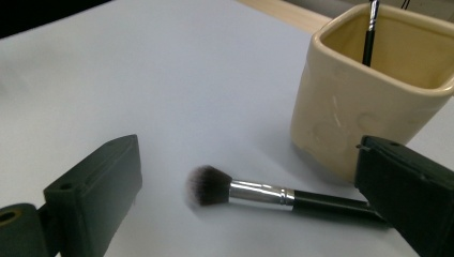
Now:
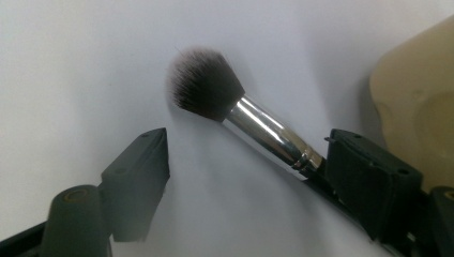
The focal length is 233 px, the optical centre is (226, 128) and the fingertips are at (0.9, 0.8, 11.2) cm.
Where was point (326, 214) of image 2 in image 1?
[321, 227]
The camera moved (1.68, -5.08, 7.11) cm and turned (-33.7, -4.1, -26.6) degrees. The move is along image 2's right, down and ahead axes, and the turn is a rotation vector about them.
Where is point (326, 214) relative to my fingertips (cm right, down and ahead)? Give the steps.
In image 1: (321, 227)
Lens distortion: small
Corrected for the turn = (321, 227) rotated by (33.7, 4.1, 26.6) degrees = (309, 122)
Parallax in y = 122 − 214 = -92 px
Pixels from centre = 122 − 128 = -6 px
Depth = (focal length × move down − pixels from centre × move ahead) / parallax = (233 × (-5.08) − (-6) × 7.11) / (-92) = (-1183.64 − (-42.66)) / (-92) = -1140.98 / (-92) = 12.4 cm
Right of the camera = (x − centre x) × depth / focal length = (326 − 226) × 12.4 / 233 = 5.3 cm
Down from the camera = (y − centre y) × depth / focal length = (214 − 128) × 12.4 / 233 = 4.6 cm
From the fingertips = (right, down, depth) − fingertips = (5.3, 4.6, 12.4) − (0.9, 0.8, 11.2) = (4.4, 3.8, 1.2) cm
Is that point where the fingertips would close? no
